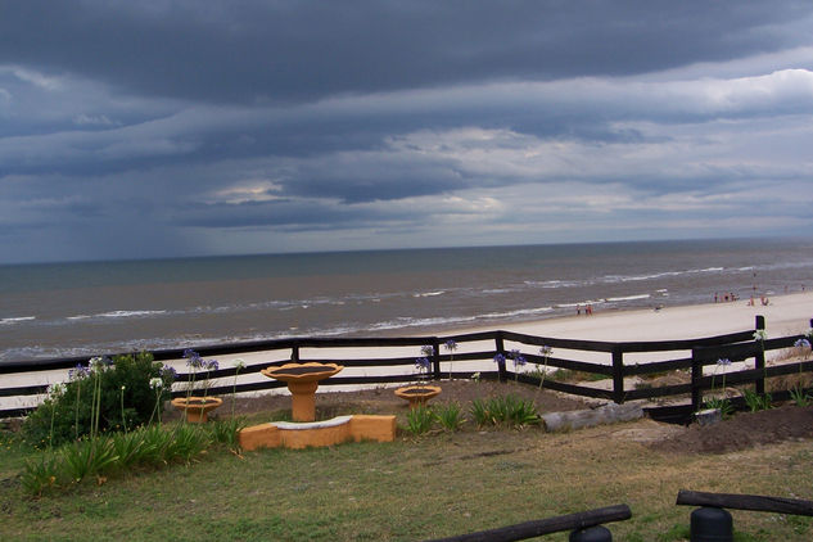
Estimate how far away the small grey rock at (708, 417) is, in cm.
886.7
